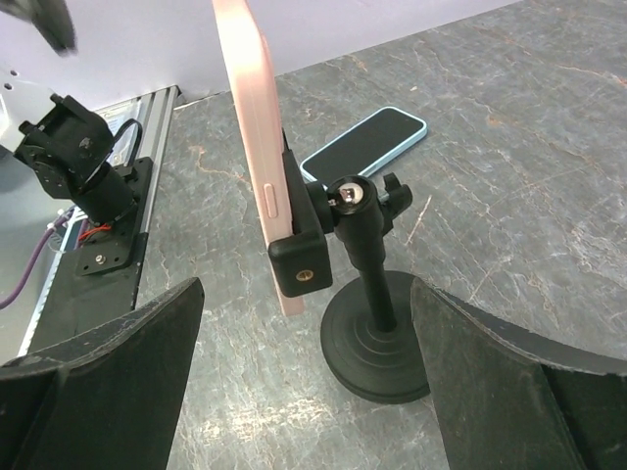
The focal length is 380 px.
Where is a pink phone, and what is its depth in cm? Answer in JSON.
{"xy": [245, 48], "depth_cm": 11.4}
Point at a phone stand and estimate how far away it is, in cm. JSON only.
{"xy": [370, 350], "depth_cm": 30.0}
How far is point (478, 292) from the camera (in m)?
0.325
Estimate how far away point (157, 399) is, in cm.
10.6
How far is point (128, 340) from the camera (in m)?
0.090
